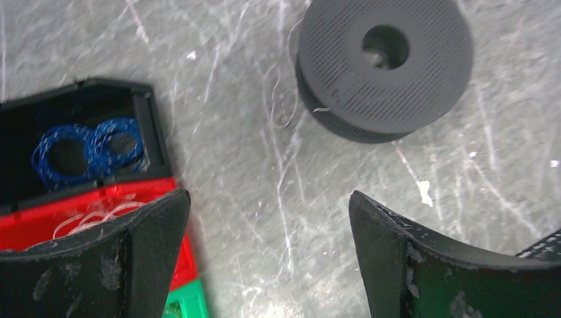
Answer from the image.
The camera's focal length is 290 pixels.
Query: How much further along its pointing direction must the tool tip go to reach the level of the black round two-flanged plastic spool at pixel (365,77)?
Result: Roughly 191 mm ahead of the tips.
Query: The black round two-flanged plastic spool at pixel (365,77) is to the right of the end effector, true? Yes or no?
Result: Yes
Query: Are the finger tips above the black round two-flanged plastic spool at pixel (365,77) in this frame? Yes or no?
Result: No.
